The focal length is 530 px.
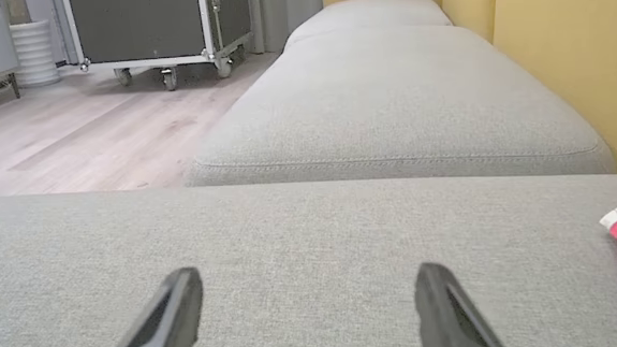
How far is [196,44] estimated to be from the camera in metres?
2.719

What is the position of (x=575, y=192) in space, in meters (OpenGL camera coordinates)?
(0.211, -0.016, -0.420)

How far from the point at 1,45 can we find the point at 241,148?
2.709m

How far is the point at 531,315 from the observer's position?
0.269 m

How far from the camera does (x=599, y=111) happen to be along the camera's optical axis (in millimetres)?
754

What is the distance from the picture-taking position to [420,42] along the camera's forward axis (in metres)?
1.235

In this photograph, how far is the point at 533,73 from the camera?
1.098 m

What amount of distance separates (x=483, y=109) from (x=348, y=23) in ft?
4.051

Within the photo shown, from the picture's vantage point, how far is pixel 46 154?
1.964 m

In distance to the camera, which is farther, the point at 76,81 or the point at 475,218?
the point at 76,81

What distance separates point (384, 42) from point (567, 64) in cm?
44.9

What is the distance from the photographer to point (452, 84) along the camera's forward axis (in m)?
0.848

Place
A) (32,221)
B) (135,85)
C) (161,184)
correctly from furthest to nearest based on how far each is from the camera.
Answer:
(135,85) > (161,184) > (32,221)

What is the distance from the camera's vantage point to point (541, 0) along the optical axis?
1099mm

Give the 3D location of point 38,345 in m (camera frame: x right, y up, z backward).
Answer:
(-0.145, -0.091, -0.270)

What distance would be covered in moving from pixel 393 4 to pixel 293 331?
7.276 feet

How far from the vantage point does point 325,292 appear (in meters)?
0.296

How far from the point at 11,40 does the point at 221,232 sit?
3089 millimetres

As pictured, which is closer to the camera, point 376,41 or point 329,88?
point 329,88

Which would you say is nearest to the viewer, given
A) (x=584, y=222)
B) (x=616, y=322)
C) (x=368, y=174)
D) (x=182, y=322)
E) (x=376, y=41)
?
(x=182, y=322)

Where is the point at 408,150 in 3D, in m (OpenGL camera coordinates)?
(0.121, 0.027, -0.652)

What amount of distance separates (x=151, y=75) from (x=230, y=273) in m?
3.072

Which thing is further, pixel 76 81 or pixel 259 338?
pixel 76 81
